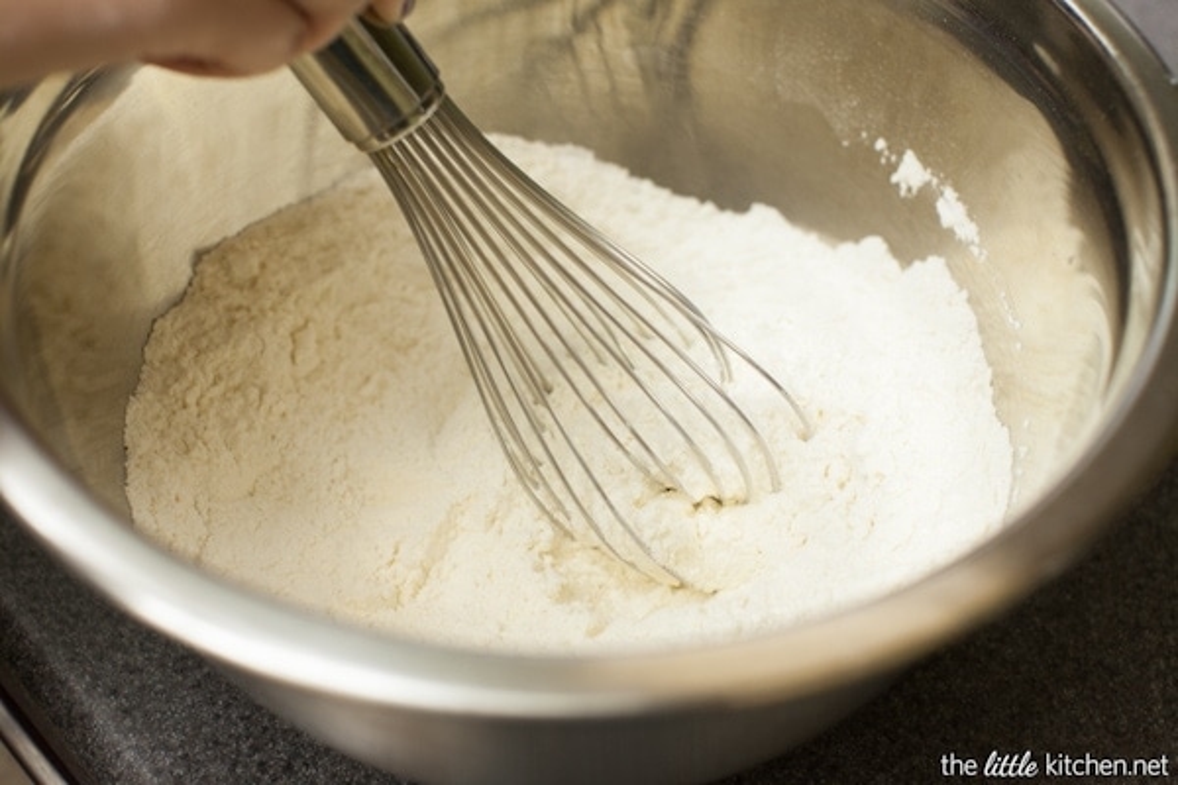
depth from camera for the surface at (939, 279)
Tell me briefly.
The surface at (939, 279) sits 18 inches from the camera.

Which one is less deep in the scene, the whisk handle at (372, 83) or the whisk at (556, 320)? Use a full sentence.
From the camera's viewpoint, the closer of the whisk handle at (372, 83) and the whisk at (556, 320) is the whisk handle.

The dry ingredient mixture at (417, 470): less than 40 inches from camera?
Yes

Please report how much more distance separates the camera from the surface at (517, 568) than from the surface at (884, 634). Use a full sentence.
Subtracting the depth of the surface at (884, 634) from that of the surface at (517, 568) gives 4 inches.

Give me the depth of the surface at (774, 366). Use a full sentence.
The surface at (774, 366) lies at roughly 18 inches from the camera.

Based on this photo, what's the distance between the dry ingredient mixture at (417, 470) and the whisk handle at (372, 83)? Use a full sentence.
The Euclidean distance from the dry ingredient mixture at (417, 470) to the whisk handle at (372, 83) measures 4 inches.

